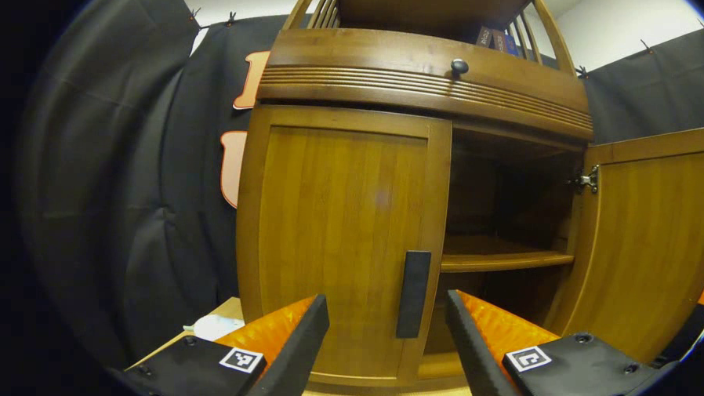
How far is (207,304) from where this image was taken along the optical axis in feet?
2.83

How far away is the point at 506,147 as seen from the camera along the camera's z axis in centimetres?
36.8

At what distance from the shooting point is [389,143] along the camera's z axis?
11.95 inches

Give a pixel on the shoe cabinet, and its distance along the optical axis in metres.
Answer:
(419, 132), 0.299 metres

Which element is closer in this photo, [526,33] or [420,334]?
[420,334]

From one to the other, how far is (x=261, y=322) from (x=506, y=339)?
11.5 centimetres

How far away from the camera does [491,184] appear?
24.40 inches

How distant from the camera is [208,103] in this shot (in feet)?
2.73

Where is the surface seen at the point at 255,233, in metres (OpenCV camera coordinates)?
(-0.129, 0.054, 0.316)

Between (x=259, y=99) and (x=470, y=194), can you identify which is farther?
(x=470, y=194)

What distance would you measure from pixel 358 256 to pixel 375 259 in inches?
0.84

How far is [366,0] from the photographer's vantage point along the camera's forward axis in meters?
0.56

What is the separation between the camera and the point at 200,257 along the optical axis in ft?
2.83

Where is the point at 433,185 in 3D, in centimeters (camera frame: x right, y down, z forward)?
(10.3, -1.7, 30.4)

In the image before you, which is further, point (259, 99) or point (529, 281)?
point (529, 281)

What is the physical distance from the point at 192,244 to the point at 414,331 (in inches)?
35.74

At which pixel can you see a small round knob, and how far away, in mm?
(459, 65), 270 mm

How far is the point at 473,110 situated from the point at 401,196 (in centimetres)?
16.4

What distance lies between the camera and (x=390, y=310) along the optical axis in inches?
12.37

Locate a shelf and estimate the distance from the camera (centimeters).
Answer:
(504,259), 31.9 centimeters
